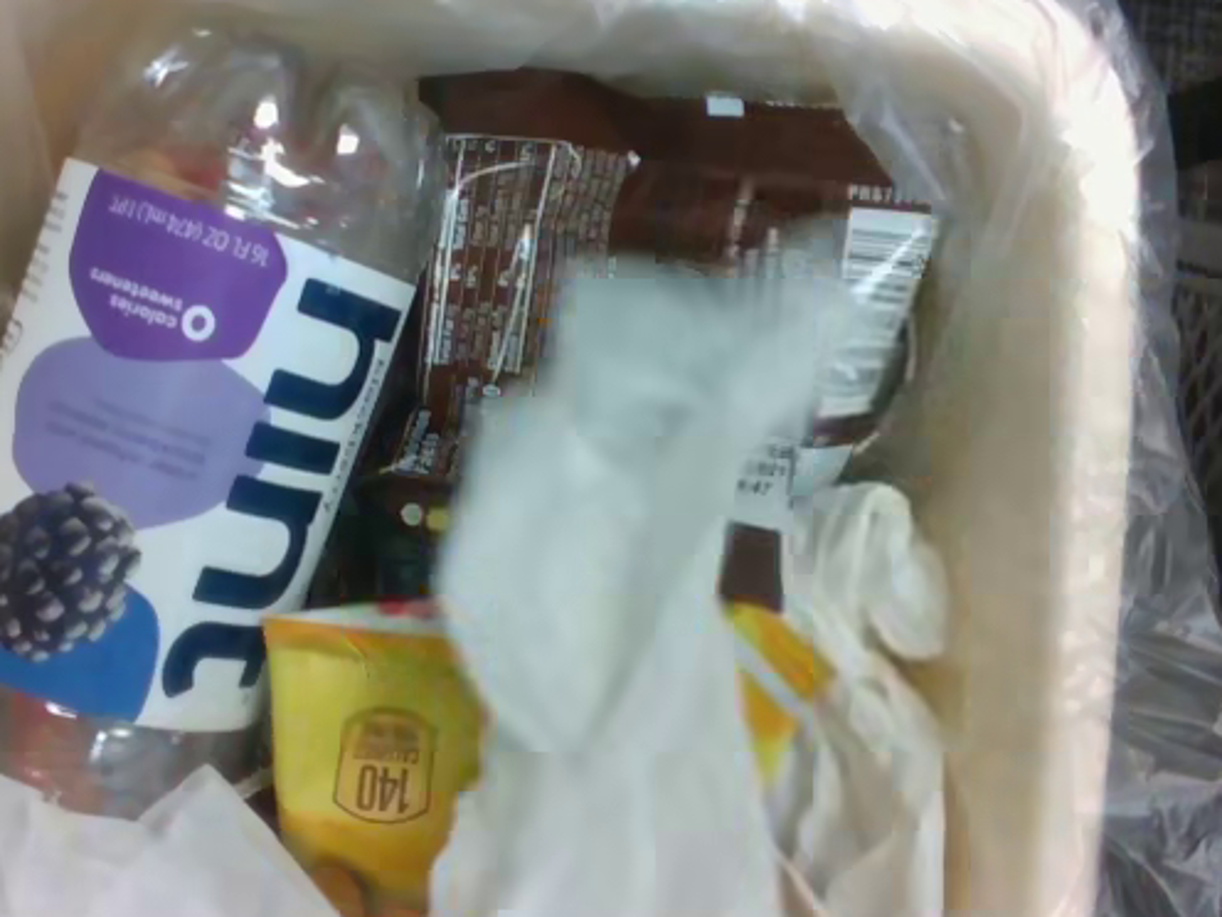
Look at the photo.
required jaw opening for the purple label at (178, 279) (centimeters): 3.5
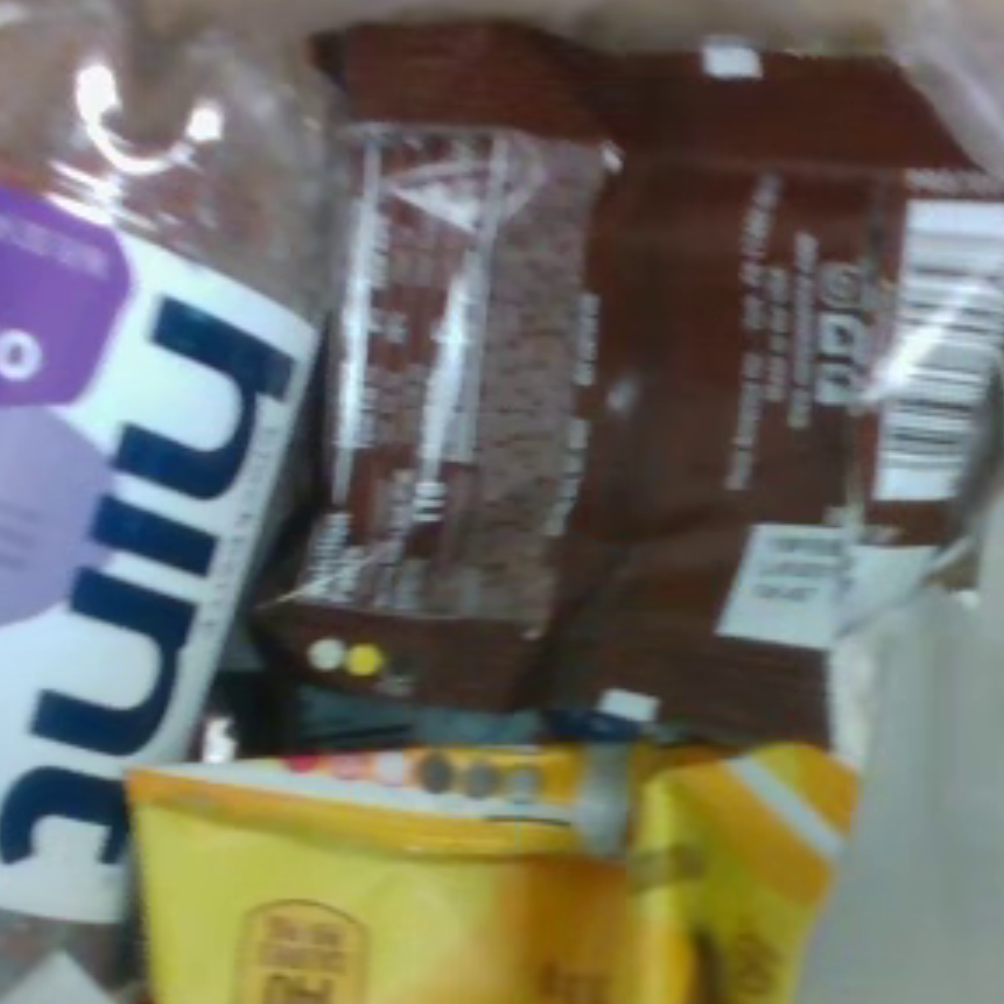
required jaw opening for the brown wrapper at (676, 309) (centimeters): 9.4
